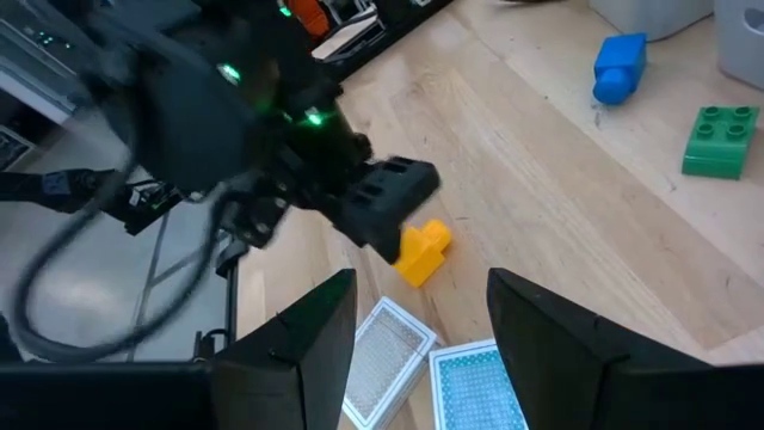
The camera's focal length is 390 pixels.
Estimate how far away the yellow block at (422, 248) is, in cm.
34.3
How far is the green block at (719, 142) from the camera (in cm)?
28.3
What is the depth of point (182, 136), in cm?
16.0
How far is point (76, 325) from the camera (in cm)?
256.8
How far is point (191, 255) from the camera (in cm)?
229.4
